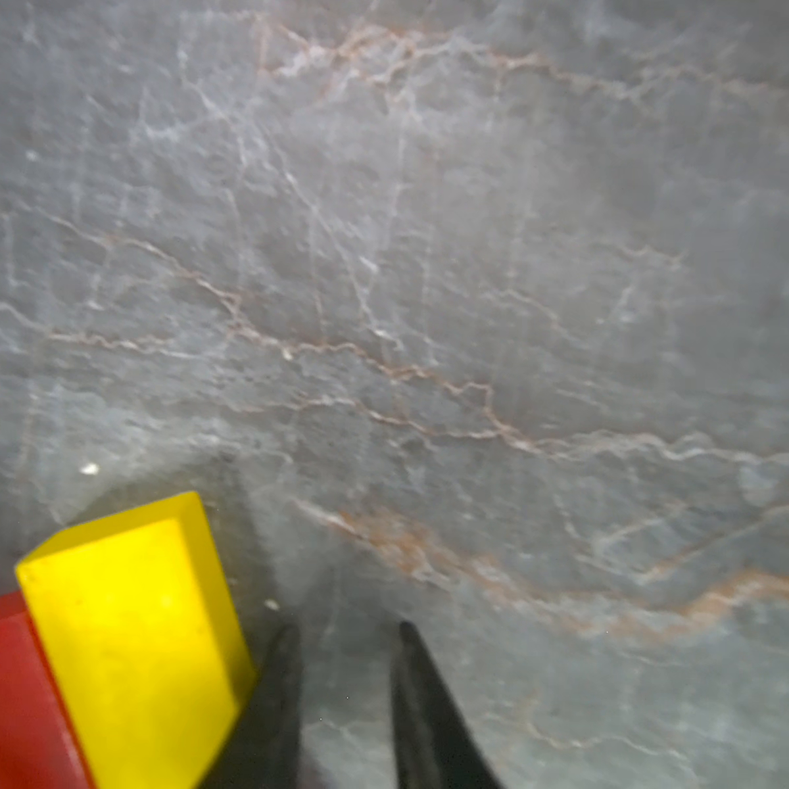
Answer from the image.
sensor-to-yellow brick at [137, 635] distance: 8 cm
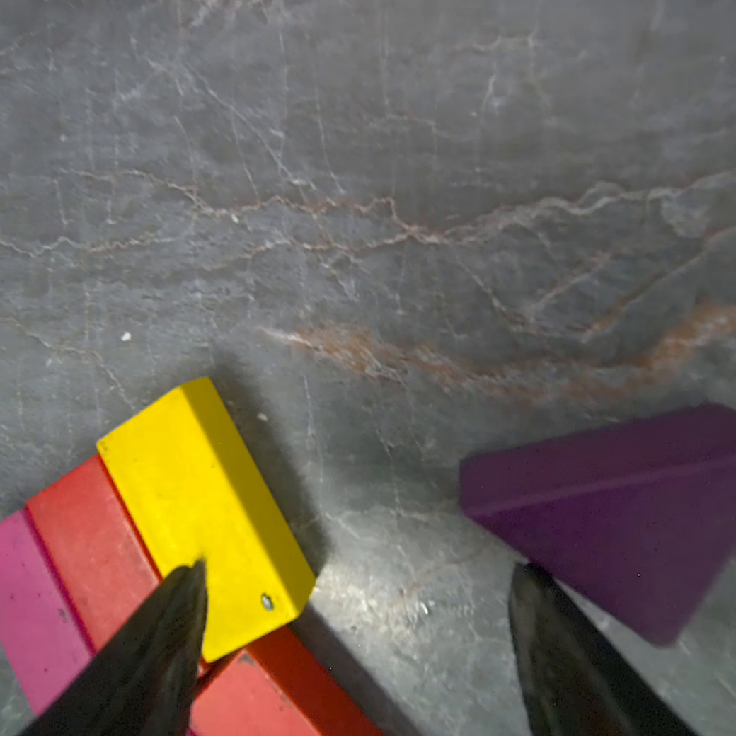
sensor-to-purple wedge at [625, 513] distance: 8 cm
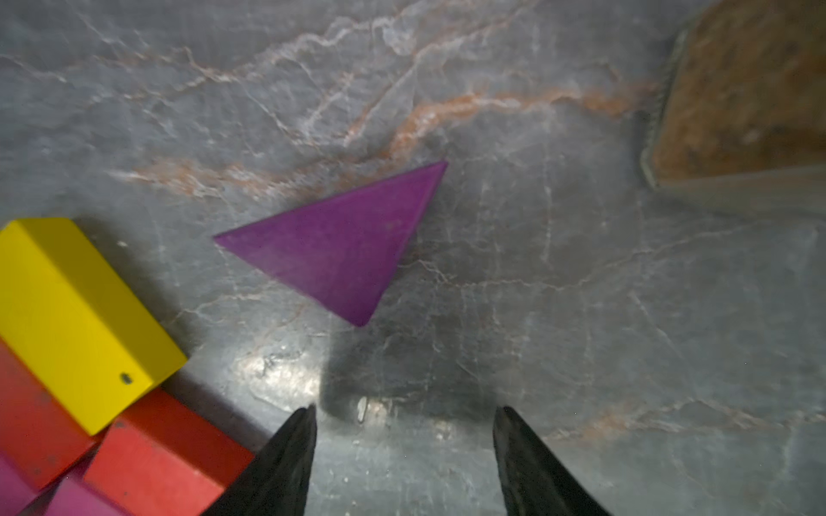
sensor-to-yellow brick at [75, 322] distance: 9 cm
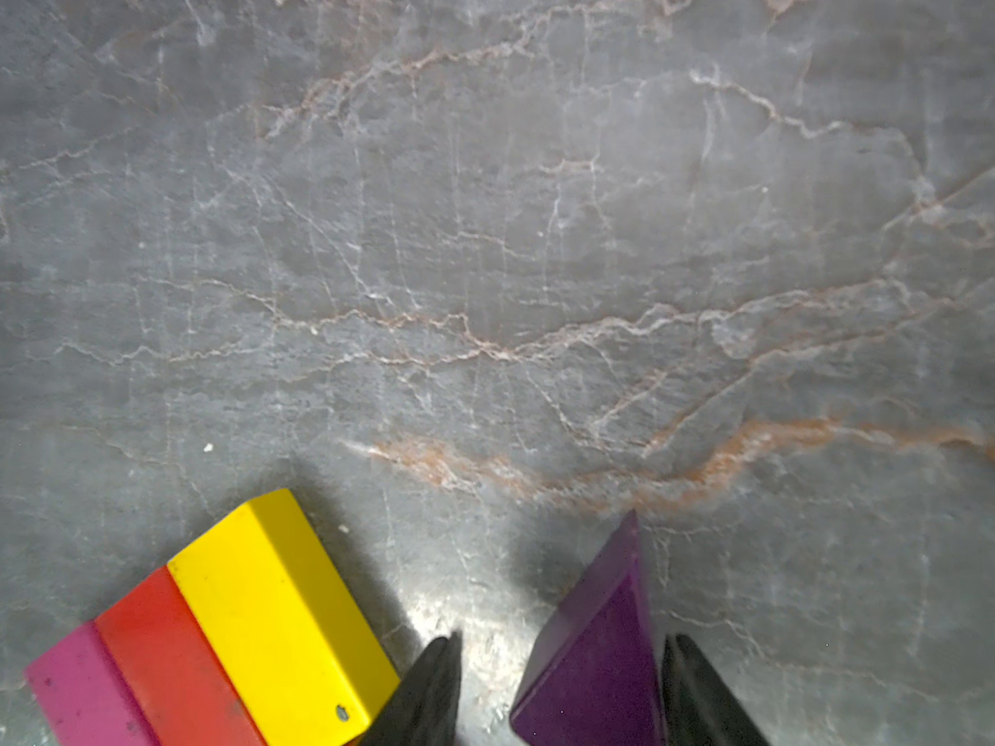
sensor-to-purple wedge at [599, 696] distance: 8 cm
